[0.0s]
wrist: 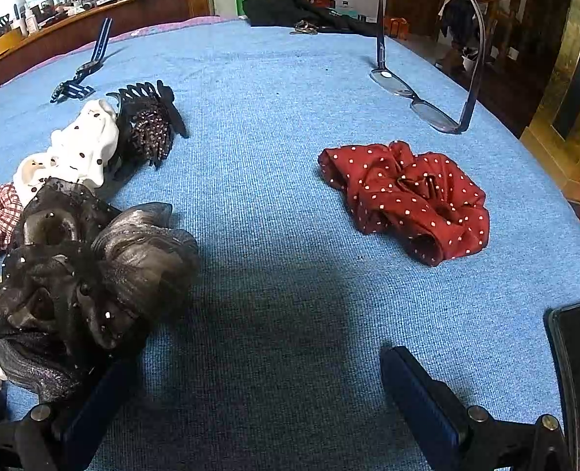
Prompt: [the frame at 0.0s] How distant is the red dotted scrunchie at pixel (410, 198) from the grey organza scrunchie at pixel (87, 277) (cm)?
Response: It comes to 12.5 cm.

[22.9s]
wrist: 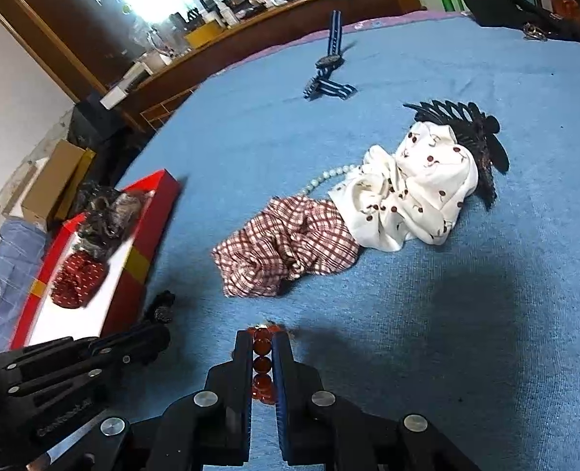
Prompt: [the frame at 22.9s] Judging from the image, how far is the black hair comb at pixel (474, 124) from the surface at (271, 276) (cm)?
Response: Close to 16.2 cm.

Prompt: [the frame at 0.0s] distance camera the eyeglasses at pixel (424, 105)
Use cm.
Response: Close to 26.0 cm.

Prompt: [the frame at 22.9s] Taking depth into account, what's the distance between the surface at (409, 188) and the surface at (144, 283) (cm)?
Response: It's about 23.7 cm.

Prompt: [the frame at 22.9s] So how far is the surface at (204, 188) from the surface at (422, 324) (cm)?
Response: About 25.8 cm.

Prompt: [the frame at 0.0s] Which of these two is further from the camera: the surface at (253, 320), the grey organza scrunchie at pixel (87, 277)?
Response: I'd go with the surface at (253, 320).

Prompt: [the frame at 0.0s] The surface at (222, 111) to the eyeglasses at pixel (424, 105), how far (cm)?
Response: Around 19.4 cm, point to point.

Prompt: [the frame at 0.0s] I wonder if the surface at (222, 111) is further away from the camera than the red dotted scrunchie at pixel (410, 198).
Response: Yes.

